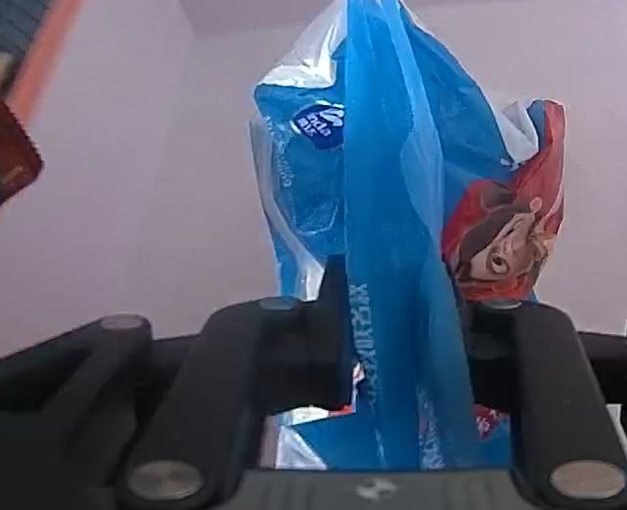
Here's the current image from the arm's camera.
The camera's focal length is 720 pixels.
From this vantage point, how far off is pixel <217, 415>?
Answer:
7.3 centimeters
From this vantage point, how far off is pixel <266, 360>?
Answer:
9.2 centimeters
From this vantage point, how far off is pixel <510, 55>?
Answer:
35.7 centimeters
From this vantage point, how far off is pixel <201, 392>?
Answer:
7.8 centimeters
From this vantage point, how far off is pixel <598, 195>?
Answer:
30.7 centimeters
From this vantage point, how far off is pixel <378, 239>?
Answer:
12.1 centimeters
